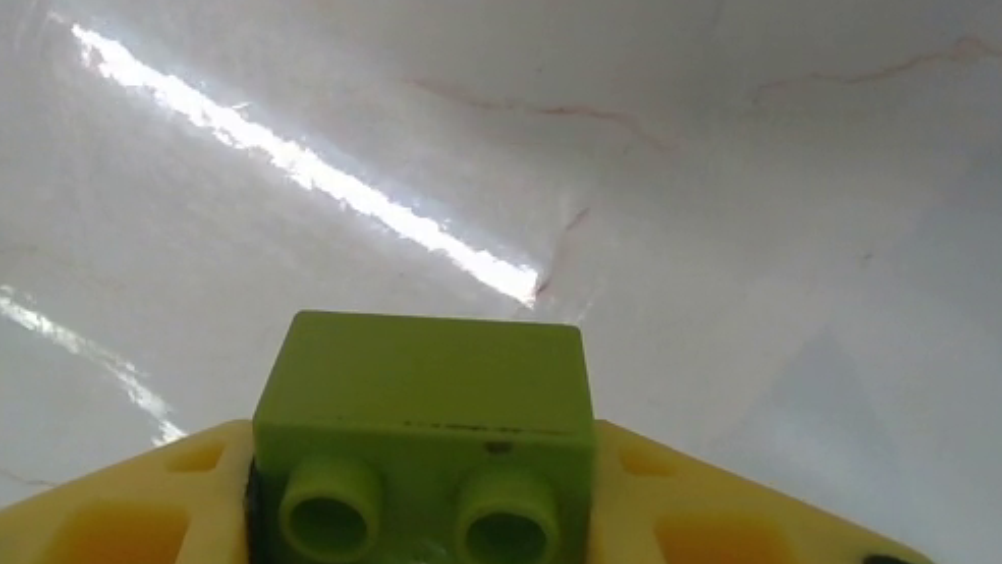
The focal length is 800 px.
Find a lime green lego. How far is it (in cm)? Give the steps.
Position in the image: (422, 444)
Opposite edges: (263, 487), (591, 487)
Apparent span = 591 - 263 = 328 px
True span ≈ 3.0 cm
Distance = focal length · true span / apparent span = 800 · 3.0 / 328 = 7.3 cm
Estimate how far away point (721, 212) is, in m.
0.13
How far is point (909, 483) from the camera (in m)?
0.15
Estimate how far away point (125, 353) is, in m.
0.17
